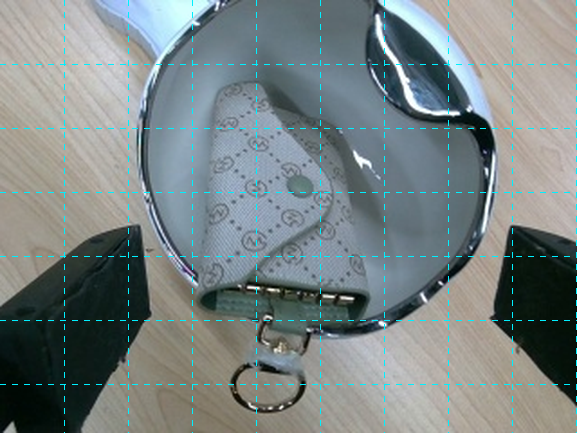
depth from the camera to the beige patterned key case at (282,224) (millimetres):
139
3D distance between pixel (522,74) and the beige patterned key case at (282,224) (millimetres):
229
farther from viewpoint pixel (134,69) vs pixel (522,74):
pixel (522,74)
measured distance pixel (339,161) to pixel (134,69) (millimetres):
133
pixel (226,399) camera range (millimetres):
208
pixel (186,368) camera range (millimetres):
207
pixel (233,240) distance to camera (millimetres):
132
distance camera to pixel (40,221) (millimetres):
204
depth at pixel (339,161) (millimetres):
185
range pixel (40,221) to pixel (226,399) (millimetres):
136
